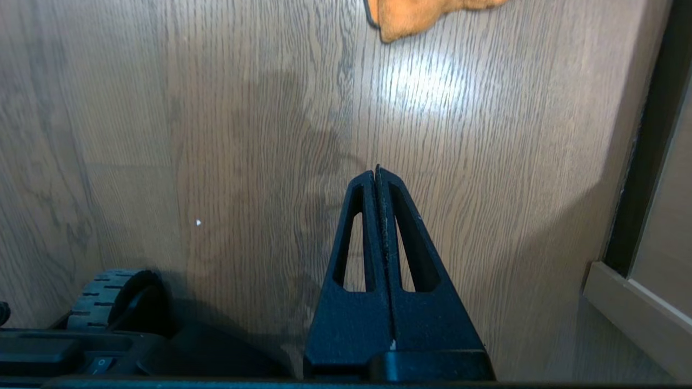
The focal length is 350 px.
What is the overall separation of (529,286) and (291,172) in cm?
40.1

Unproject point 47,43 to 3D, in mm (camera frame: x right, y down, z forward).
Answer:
(-391, -197, 454)

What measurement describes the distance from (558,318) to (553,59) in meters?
0.397

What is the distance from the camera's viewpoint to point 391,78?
45.4cm

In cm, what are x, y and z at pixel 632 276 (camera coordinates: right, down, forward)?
(37.8, 11.0, 44.8)

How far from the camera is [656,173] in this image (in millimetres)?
421

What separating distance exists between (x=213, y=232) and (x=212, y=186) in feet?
0.229

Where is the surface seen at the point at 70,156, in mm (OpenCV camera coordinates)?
(-395, -52, 494)

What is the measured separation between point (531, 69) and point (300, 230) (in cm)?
38.2

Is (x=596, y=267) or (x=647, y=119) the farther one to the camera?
(x=596, y=267)

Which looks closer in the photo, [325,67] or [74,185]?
[325,67]

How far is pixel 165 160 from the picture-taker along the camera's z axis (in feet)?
1.610

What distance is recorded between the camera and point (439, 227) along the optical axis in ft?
1.653

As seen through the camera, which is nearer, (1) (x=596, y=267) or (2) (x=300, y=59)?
(2) (x=300, y=59)

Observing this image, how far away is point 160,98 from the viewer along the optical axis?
468 millimetres

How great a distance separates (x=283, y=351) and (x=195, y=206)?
274 millimetres

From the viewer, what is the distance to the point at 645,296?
415 millimetres

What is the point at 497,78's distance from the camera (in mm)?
453

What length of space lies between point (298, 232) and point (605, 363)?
56.8 cm

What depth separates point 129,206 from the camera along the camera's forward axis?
511mm

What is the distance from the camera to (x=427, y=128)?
0.470 meters
